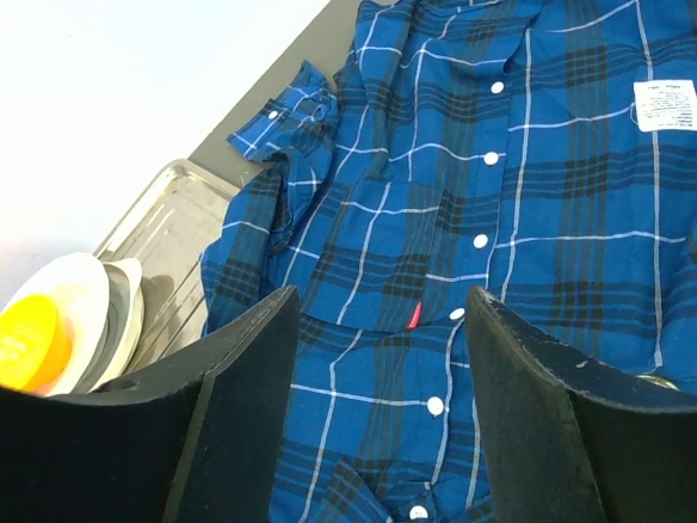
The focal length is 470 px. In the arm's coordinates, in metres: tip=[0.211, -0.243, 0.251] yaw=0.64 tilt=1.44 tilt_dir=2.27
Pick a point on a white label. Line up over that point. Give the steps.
White label: pixel (665, 102)
Spot straight below the gripper: (512, 422)
Offset right in the picture ≈ 0.160 m
Offset up in the picture ≈ 0.231 m
Picture right, in the arm's axes = (cos(yaw), sin(yaw)) = (cos(0.64), sin(0.64)) = (0.802, 0.597)
Picture up, in the arm's axes = (-sin(yaw), cos(yaw)) = (-0.597, 0.802)
Move = offset right * picture right + offset up * picture up = 0.160 * (0.802, 0.597) + 0.231 * (-0.597, 0.802) = (-0.010, 0.281) m
Goal = tip + move = (0.211, -0.243) + (-0.010, 0.281) = (0.201, 0.038) m
Distance to move = sqrt((-0.010)^2 + 0.281^2) = 0.281 m
Lined up before moving (within 0.02 m)? 0.281 >= 0.02, so no
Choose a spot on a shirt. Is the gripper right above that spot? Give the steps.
Shirt: pixel (477, 152)
Spot straight below the gripper: (512, 422)
Offset right in the picture ≈ 0.003 m
Offset up in the picture ≈ 0.243 m
Picture right, in the arm's axes = (cos(yaw), sin(yaw)) = (cos(0.64), sin(0.64)) = (0.802, 0.597)
Picture up, in the arm's axes = (-sin(yaw), cos(yaw)) = (-0.597, 0.802)
Move = offset right * picture right + offset up * picture up = 0.003 * (0.802, 0.597) + 0.243 * (-0.597, 0.802) = (-0.143, 0.197) m
Goal = tip + move = (0.211, -0.243) + (-0.143, 0.197) = (0.068, -0.046) m
Distance to move = sqrt((-0.143)^2 + 0.197^2) = 0.243 m
Lined up (within 0.02 m)? 0.243 >= 0.02, so no
